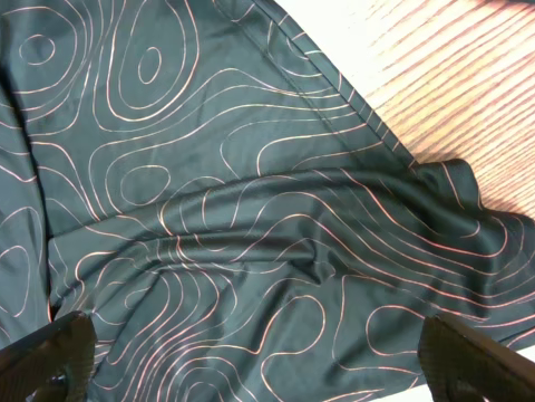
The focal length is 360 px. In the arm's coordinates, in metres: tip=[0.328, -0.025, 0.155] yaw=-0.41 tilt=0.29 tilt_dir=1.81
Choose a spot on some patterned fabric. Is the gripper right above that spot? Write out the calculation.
Patterned fabric: pixel (208, 206)
Where the gripper would land: (299, 204)
Gap right in the image ~ -0.066 m
Gap up in the image ~ -0.004 m
Image right, in the arm's axes = (cos(yaw), sin(yaw)) = (cos(-0.41), sin(-0.41)) = (0.917, -0.399)
Image up, in the arm's axes = (-sin(yaw), cos(yaw)) = (0.399, 0.917)
Move = gap right * image right + gap up * image up = -0.066 * (0.917, -0.399) + (-0.004) * (0.399, 0.917) = (-0.062, 0.023) m
New position = tip + move = (0.328, -0.025) + (-0.062, 0.023) = (0.266, -0.002) m
Length of the move = sqrt((-0.062)**2 + 0.023**2) = 0.066 m
Lined up (within 0.02 m)? 0.066 >= 0.02, so no
